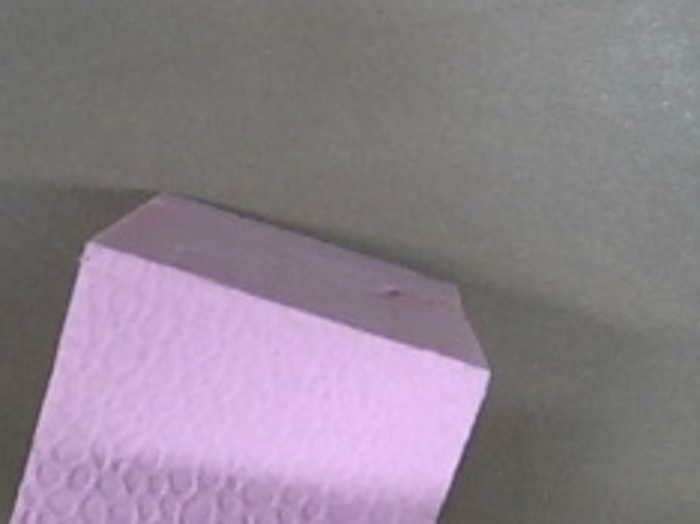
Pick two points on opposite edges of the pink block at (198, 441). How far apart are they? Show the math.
Real size ≈ 5.8 cm
Opposite edges: (50, 390), (432, 522)
Apparent size = √((432 - 50)² + (522 - 390)²) = 404 px
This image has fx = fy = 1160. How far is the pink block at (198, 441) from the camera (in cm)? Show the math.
Distance from the camera = focal length × real size / apparent size = 1160 × 5.8 / 404 = 16.7 cm
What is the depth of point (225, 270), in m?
0.173
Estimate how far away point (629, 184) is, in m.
0.218
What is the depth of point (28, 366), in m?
0.232
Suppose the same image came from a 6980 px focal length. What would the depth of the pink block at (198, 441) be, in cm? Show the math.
Distance from the camera = focal length × real size / apparent size = 6980 × 5.8 / 404 = 100.2 cm
